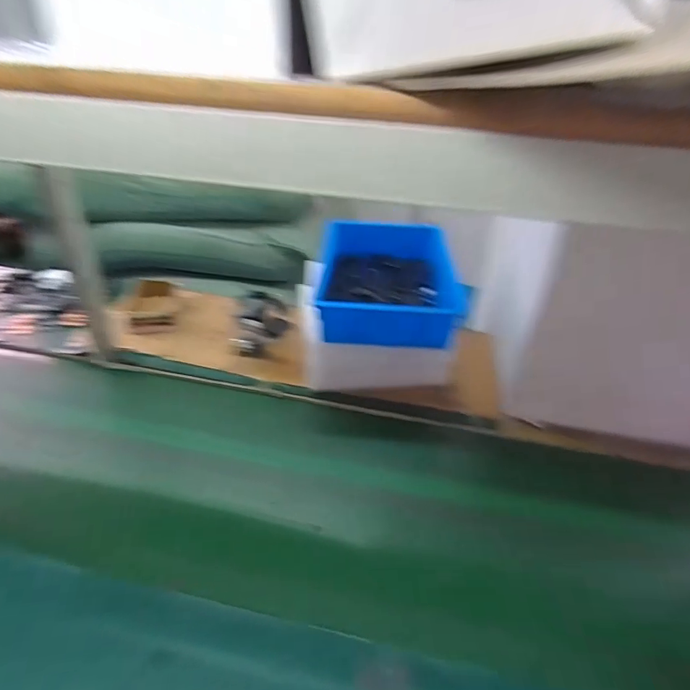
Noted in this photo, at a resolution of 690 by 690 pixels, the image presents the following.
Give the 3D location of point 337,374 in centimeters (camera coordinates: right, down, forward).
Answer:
(-1.7, 7.1, 104.2)

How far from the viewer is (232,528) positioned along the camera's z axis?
2.515ft

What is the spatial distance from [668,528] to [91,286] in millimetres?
1118

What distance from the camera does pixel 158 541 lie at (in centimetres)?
72.7

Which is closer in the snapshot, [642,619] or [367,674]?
[367,674]

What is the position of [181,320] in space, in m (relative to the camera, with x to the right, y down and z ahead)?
(-0.403, -0.060, 1.091)

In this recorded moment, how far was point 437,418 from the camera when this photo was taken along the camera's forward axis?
3.040 feet

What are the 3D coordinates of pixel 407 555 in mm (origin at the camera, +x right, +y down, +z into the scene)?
(103, 349, 734)

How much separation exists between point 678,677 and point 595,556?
0.618 ft

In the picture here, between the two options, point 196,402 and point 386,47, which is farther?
point 196,402

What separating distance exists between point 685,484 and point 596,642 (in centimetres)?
34.9

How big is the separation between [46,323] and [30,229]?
1479 millimetres

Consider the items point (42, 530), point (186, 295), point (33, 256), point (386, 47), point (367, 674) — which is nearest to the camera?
point (386, 47)

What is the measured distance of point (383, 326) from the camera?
2.719ft

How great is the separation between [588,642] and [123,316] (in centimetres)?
117.3

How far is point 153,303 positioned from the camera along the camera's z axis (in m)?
1.137

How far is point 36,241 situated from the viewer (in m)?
2.224

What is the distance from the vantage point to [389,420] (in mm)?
940

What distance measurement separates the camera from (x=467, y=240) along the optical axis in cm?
141.3

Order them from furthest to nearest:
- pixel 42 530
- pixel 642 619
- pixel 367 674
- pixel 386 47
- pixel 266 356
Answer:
pixel 266 356 → pixel 642 619 → pixel 42 530 → pixel 367 674 → pixel 386 47

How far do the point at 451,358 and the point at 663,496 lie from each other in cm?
44.0

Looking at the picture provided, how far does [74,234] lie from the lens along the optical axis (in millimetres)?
858

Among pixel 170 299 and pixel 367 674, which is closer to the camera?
pixel 367 674
